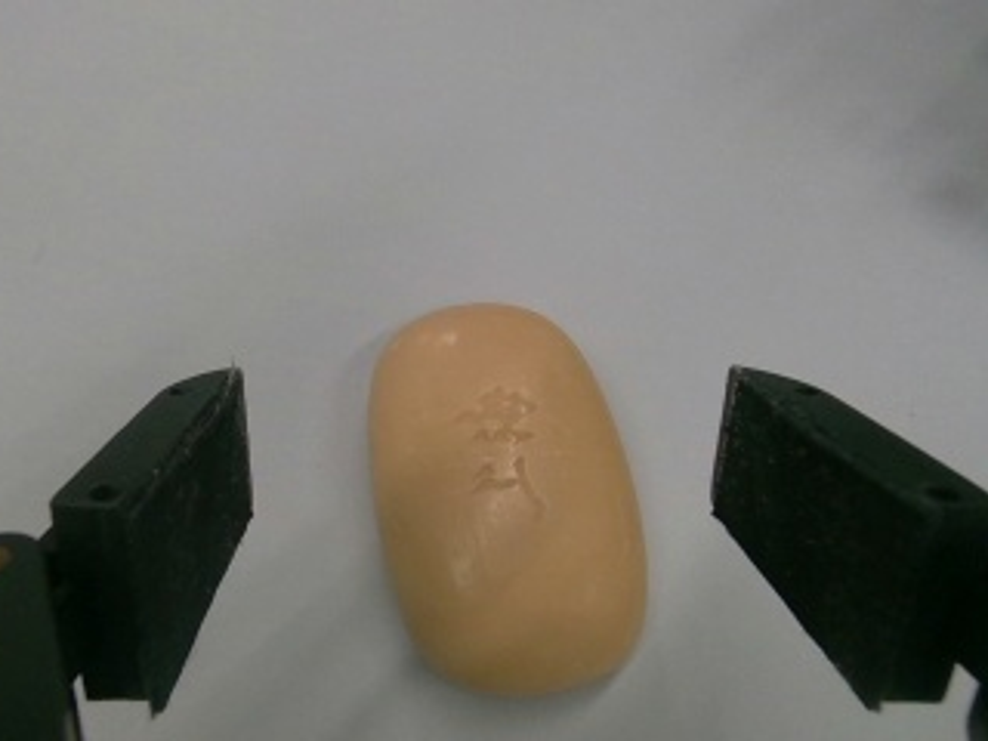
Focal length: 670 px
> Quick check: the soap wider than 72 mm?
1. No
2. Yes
1.
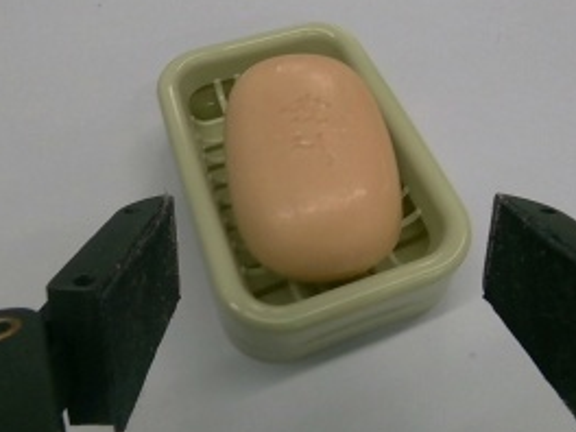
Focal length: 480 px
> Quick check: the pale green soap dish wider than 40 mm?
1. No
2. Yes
2.
